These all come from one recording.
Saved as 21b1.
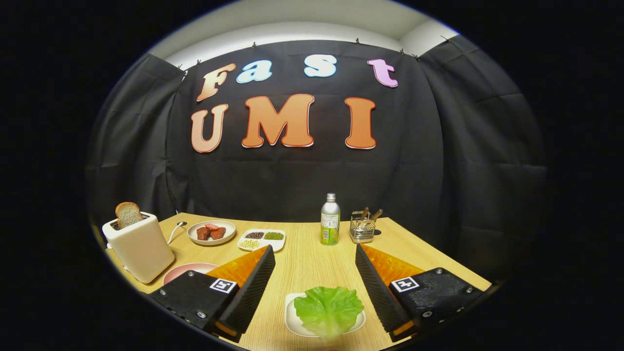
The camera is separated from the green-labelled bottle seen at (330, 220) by 502 millimetres.
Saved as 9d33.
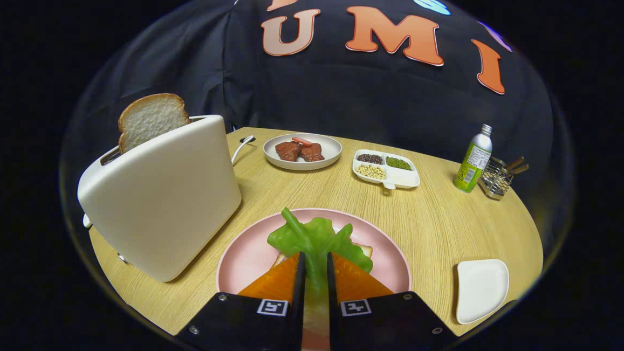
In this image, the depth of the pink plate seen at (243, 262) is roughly 169 millimetres.
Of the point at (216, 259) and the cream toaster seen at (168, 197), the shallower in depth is the cream toaster seen at (168, 197).
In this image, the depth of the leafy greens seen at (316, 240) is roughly 160 millimetres.
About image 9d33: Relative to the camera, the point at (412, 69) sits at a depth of 456 millimetres.
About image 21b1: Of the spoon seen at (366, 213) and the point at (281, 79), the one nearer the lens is the spoon seen at (366, 213).
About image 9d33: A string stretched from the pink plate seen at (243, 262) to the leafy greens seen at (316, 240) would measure 93 millimetres.
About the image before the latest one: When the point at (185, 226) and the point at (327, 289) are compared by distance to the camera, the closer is the point at (327, 289).
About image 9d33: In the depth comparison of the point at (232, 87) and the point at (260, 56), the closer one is the point at (260, 56).
